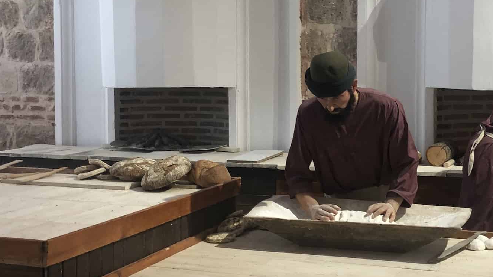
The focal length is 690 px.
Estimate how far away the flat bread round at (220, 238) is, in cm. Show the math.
Endpoints: (204, 240), (236, 236)
Real size ≈ 14.8 cm
Apparent size = √((236 - 204)² + (240 - 236)²) = 32 px
Depth = focal length · real size / apparent size = 690 · 14.8 / 32 = 319.1 cm
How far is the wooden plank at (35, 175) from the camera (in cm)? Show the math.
Endpoints: (4, 181), (67, 169)
Real size ≈ 35.6 cm
Apparent size = √((67 - 4)² + (181 - 169)²) = 64 px
Depth = focal length · real size / apparent size = 690 · 35.6 / 64 = 383.8 cm
